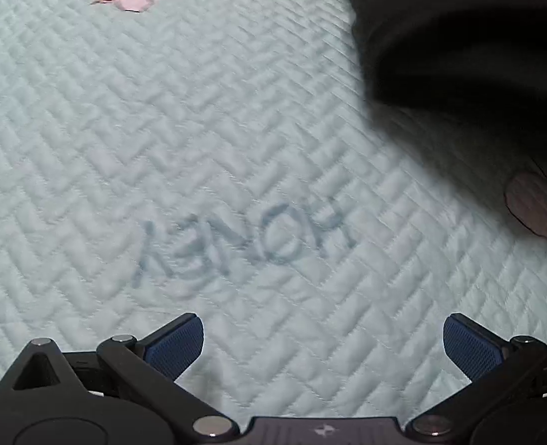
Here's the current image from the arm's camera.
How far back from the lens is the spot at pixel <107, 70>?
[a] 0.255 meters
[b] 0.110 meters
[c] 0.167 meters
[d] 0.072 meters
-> [a] 0.255 meters
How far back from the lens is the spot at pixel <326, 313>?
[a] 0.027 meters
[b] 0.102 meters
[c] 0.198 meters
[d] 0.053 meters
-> [c] 0.198 meters
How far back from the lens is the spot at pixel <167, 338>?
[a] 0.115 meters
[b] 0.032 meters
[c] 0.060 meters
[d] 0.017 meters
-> [a] 0.115 meters
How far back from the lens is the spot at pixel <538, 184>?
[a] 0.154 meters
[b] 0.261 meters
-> [b] 0.261 meters
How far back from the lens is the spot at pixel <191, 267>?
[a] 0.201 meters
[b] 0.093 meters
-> [a] 0.201 meters
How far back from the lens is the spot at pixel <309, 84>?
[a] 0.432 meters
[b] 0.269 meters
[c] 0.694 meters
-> [b] 0.269 meters
